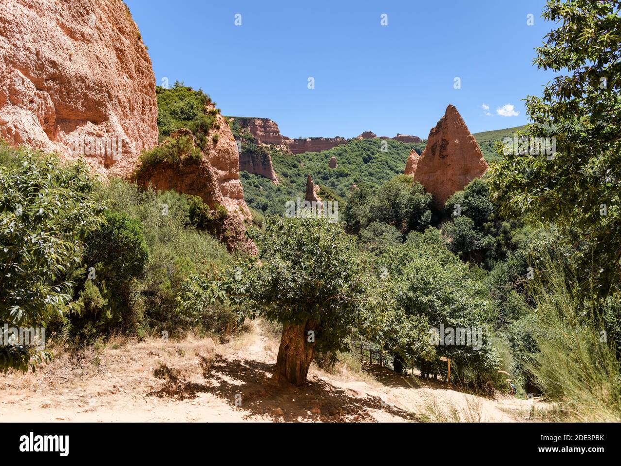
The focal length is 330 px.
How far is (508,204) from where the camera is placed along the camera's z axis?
5635mm

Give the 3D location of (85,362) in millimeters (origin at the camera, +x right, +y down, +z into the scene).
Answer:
(-5284, 3045, 7889)

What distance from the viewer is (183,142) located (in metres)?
17.0

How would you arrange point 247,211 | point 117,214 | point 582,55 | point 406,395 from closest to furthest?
1. point 582,55
2. point 117,214
3. point 406,395
4. point 247,211

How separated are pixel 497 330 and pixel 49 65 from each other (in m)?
25.4

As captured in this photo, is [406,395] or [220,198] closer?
[406,395]

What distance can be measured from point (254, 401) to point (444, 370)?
32.6 feet

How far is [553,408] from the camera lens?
3509 mm

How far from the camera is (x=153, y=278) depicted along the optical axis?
35.8 ft

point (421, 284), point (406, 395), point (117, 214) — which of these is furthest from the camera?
point (421, 284)

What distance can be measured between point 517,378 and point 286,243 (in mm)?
14078

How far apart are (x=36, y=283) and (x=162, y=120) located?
20.6 meters

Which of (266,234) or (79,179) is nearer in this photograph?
(79,179)

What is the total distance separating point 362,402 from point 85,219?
27.3 feet

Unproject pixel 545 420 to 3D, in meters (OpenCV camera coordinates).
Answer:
(2.31, 1.85, 3.28)

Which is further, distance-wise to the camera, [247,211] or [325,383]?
[247,211]

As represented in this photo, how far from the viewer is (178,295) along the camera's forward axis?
9296 mm

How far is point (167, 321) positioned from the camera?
35.1 feet

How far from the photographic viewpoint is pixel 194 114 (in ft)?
73.4

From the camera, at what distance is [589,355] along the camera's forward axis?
3284mm

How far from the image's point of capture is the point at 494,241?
30791 millimetres

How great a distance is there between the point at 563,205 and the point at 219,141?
767 inches

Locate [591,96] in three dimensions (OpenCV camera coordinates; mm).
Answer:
(4545, -2212, 5392)
